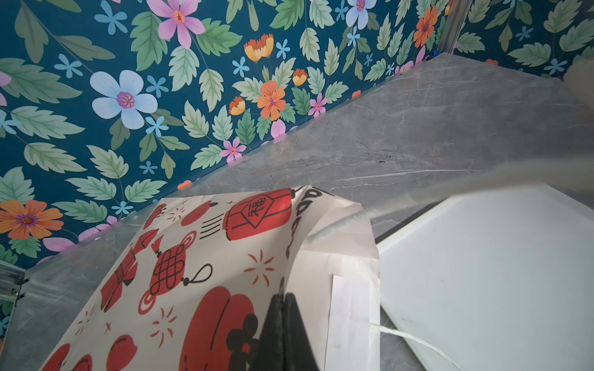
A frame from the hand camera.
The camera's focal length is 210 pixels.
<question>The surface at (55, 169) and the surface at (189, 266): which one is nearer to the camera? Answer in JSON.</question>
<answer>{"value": "surface at (189, 266)"}</answer>
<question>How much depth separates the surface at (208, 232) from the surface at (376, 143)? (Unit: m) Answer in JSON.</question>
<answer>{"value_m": 0.246}</answer>
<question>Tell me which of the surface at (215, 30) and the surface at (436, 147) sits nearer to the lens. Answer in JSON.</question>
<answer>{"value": "surface at (215, 30)"}</answer>
